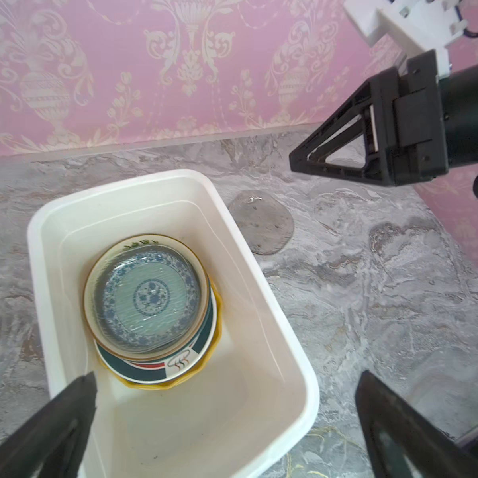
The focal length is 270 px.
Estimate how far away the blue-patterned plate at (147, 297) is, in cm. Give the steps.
Real size ≈ 17.4 cm
Opposite edges: (120, 244), (171, 352)
Size in pixels = √((171 - 120)² + (352 - 244)²) = 119 px
Depth = focal length × real size / size in pixels = 270 × 17.4 / 119 = 39.5 cm
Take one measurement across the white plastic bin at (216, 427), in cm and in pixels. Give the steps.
Real size ≈ 23.6 cm
Opposite edges: (45, 363), (279, 306)
Size in pixels = √((279 - 45)² + (363 - 306)²) = 241 px
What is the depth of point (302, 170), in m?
0.22
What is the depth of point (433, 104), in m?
0.15
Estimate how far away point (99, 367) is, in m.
0.37
